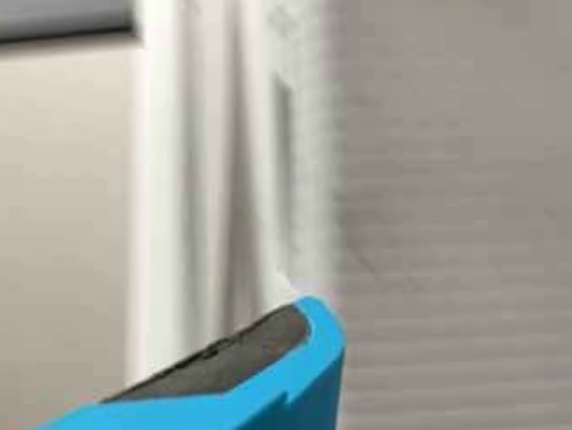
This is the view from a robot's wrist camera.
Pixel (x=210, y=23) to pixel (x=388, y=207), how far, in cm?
15.0 cm
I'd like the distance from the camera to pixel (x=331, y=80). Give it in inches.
9.7 in
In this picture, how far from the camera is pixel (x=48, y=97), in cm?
89.9 cm
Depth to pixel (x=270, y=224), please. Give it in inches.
11.4 in
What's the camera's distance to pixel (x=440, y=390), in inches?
9.8 in
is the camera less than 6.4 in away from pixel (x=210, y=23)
No
